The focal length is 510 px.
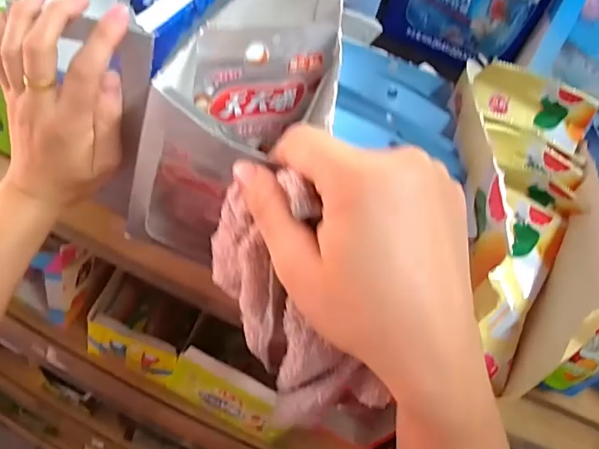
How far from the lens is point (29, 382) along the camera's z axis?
816mm

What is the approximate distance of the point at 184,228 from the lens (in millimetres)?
312

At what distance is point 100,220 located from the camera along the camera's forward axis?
0.368 m

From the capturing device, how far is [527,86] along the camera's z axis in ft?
1.094

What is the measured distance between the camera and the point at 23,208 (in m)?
0.285

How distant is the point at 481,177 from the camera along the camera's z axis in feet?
0.964

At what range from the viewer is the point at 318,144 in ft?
0.641

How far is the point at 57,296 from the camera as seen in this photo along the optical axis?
0.531 m

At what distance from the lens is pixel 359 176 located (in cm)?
18.3

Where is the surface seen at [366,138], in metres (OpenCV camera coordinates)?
(0.043, -0.052, 0.316)
